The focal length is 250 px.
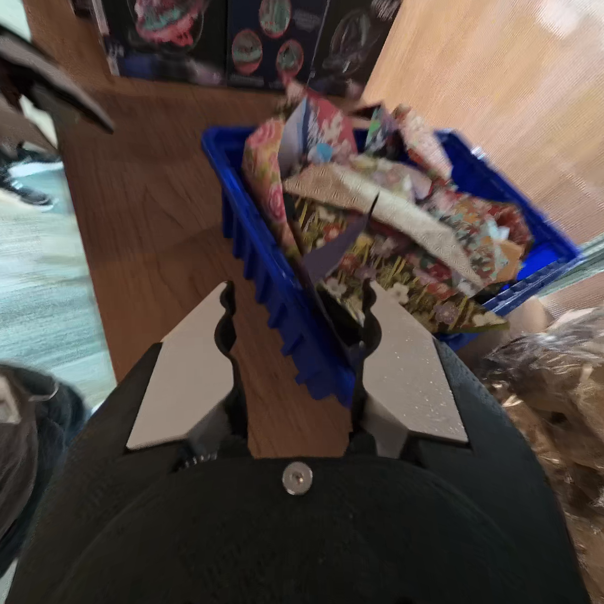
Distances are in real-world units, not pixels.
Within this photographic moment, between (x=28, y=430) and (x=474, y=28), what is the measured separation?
0.976 m

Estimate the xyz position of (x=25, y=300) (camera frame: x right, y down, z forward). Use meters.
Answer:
(-1.356, -0.008, 1.245)

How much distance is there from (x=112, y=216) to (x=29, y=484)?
0.467 metres

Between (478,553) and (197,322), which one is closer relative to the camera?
(478,553)

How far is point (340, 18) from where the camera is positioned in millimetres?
459

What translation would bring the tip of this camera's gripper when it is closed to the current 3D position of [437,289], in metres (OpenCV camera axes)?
(0.116, 0.002, 0.061)

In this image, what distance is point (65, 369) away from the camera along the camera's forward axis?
116.4 cm

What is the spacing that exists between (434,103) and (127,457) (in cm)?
68.5

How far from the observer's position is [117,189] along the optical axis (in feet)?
0.969

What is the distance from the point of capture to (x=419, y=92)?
20.43 inches

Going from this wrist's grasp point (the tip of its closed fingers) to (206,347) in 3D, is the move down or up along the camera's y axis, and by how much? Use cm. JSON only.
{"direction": "down", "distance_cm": 2.9}

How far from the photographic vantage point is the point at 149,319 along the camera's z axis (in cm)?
23.9

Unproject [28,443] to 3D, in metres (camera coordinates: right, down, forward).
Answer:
(-0.437, 0.226, 0.404)

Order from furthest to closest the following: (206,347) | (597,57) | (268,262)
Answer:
(597,57) > (268,262) > (206,347)

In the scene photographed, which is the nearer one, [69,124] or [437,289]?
[437,289]

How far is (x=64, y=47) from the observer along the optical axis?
1.251ft

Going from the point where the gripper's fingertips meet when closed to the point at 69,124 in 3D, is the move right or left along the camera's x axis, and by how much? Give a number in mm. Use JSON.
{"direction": "left", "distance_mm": 246}

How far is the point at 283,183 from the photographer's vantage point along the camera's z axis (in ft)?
0.751

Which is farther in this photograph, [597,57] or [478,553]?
[597,57]

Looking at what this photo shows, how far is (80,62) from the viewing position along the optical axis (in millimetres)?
378

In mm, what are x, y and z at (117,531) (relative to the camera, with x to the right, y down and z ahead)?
(-32, 39, 43)

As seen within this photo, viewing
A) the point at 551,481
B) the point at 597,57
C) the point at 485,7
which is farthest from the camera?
the point at 485,7

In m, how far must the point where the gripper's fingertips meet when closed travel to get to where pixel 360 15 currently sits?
0.614

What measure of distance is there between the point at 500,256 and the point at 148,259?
1.267 feet

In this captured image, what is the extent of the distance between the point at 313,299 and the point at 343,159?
0.690ft

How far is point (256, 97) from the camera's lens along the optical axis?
48.2 centimetres

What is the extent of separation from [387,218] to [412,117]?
0.252 metres
